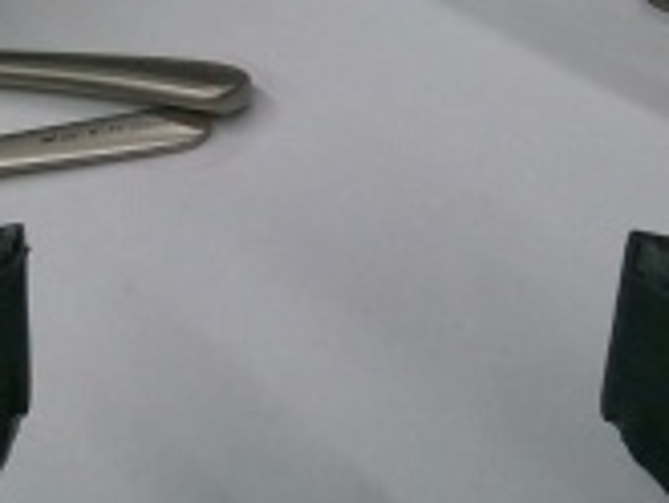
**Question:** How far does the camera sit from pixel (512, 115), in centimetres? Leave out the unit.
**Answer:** 19.5

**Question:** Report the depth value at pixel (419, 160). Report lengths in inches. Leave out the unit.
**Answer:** 7.4

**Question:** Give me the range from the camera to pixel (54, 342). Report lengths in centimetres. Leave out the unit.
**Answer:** 16.5

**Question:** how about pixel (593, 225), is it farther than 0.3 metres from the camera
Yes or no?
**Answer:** no

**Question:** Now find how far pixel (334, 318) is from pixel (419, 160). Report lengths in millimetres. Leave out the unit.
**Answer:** 43

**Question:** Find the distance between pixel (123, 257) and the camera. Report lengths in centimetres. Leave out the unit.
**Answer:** 17.7

